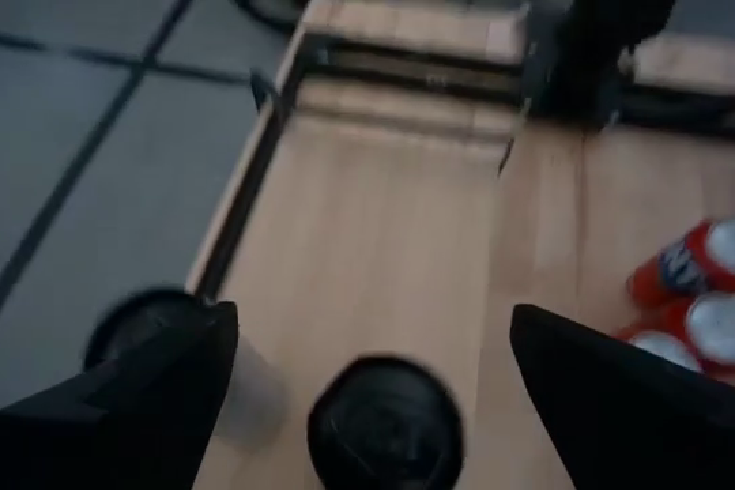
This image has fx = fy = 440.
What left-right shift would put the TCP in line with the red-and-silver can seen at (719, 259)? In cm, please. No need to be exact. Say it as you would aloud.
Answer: right by thirty-one centimetres
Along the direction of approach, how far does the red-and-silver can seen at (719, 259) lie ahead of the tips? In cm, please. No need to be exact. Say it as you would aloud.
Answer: twenty-four centimetres
